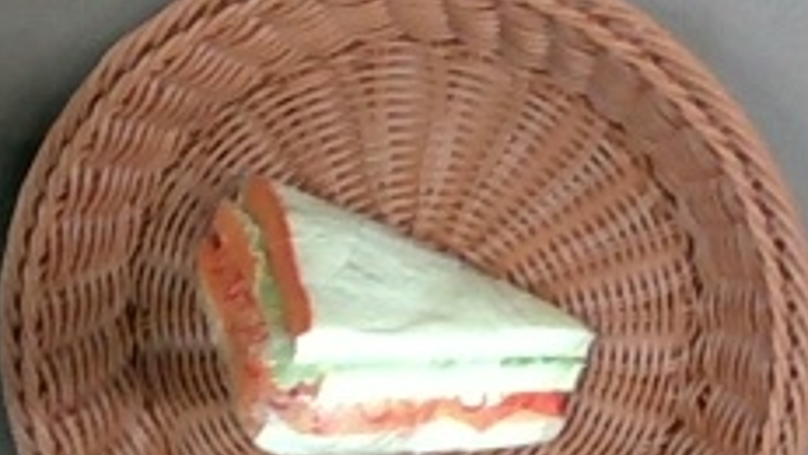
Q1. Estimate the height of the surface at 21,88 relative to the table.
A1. Its height is 0.000 meters.

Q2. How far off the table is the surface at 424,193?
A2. Its height is 0.018 meters.

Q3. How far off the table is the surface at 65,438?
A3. Its height is 0.045 meters.

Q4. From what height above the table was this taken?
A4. It's 0.518 meters up.

